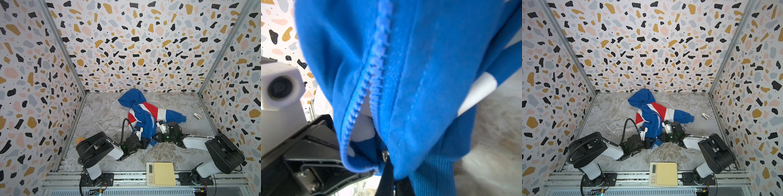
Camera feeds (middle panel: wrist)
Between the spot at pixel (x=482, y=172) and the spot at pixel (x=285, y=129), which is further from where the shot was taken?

the spot at pixel (x=285, y=129)

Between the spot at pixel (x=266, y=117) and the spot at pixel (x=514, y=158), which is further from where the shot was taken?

the spot at pixel (x=266, y=117)

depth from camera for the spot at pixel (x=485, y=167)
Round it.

about 8 centimeters

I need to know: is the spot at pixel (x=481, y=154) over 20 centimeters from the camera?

no

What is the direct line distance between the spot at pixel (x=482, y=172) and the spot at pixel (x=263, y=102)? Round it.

about 17 centimeters

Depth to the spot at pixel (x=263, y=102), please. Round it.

about 9 centimeters

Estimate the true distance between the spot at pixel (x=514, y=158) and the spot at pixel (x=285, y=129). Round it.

about 20 centimeters

